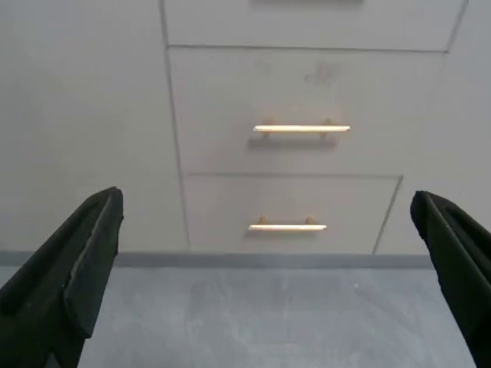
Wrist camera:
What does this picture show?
It shows the front of a pale cabinet with drawers and bar handles, seen between two dark gripper fingers.
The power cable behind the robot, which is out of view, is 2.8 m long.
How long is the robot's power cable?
2.8 m long
Along whichever side is longest, how long is the drawers at (219, 111) in inches? Just the number.
16.8
What depth does the camera see the drawers at (219, 111) at in inches? Just the number.
25.4
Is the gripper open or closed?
The gripper is open.
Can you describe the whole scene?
A pale cabinet with stacked drawers stands above a smooth grey floor. Two of the drawers have light, brass-looking bar handles in full view, and part of another handle shows at the top. Dark gripper fingers come in from the left and right edges.
